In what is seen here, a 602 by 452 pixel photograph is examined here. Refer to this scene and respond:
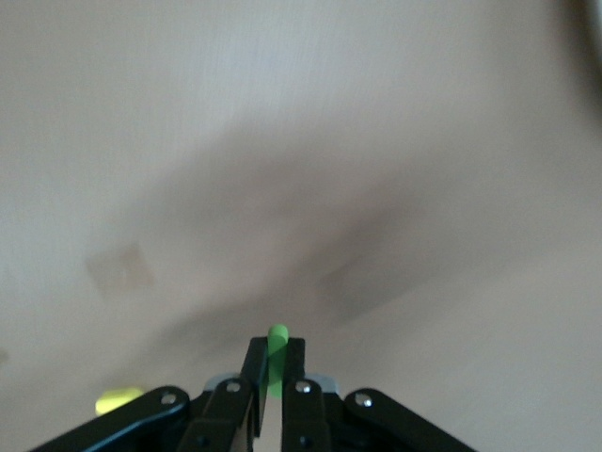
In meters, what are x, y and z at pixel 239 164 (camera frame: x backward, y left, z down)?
(-0.170, 0.030, -0.029)

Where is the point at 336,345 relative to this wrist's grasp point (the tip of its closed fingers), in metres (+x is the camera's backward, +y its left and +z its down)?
(-0.032, -0.028, 0.004)

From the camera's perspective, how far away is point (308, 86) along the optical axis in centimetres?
16.1

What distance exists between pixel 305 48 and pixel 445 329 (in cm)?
15.6

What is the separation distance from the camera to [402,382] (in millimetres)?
202

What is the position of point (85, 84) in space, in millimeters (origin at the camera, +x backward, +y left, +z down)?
(-160, 97, -64)

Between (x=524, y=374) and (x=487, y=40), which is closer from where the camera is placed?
(x=487, y=40)

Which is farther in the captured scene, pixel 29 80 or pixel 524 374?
pixel 524 374

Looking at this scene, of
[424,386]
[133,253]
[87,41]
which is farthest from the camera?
[424,386]

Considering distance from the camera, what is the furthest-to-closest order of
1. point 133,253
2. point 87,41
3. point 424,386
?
point 424,386
point 133,253
point 87,41

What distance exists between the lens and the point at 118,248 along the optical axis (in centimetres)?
18.0

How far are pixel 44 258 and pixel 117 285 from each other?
3.8 centimetres

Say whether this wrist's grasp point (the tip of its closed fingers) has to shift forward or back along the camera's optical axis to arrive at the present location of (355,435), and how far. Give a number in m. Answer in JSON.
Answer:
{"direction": "back", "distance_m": 0.058}

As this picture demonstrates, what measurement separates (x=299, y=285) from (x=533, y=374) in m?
0.141

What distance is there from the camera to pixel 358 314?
191mm

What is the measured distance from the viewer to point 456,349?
0.197 m

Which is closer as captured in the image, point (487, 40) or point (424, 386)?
point (487, 40)

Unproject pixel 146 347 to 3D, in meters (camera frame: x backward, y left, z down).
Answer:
(-0.195, 0.085, 0.065)

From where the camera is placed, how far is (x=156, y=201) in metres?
0.174

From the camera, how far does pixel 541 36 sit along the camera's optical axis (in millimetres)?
155

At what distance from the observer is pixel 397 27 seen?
155 mm

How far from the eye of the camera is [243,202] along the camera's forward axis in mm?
175

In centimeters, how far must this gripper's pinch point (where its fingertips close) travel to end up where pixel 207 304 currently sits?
5.0

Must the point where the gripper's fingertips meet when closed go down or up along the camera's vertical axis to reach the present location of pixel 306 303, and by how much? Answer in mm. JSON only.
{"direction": "up", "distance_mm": 20}

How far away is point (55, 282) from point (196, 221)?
8.2 cm

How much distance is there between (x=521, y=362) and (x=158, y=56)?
24.0cm

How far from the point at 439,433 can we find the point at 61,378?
0.664ft
